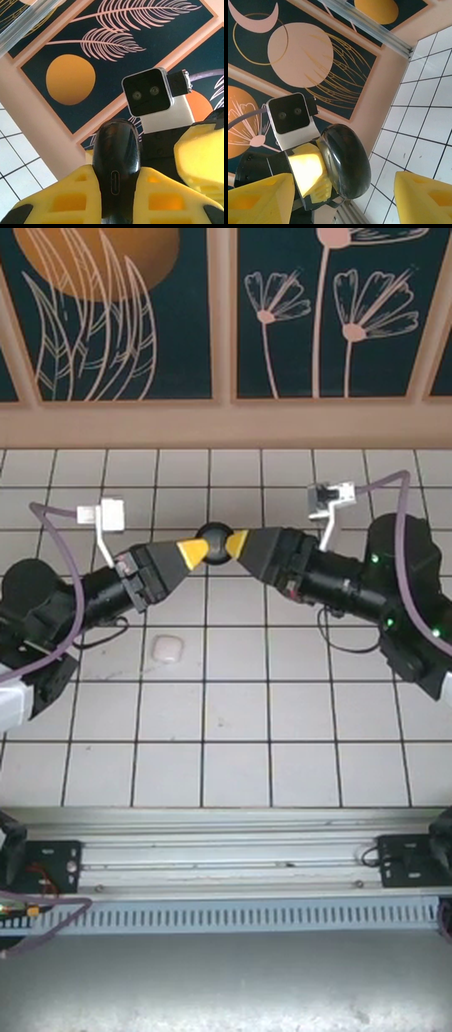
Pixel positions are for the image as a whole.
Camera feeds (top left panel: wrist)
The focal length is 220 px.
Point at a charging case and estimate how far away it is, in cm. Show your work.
Position in the image: (117, 166)
Edge pixels: (95, 174), (138, 174)
Size in the image = 138 - 95 = 43 px
Real size ~ 1.7 cm
Depth = focal length * real size / size in the image = 220 * 1.7 / 43 = 8.7 cm
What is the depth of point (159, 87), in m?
0.20
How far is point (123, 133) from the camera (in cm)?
9.5
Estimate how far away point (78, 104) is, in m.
0.77
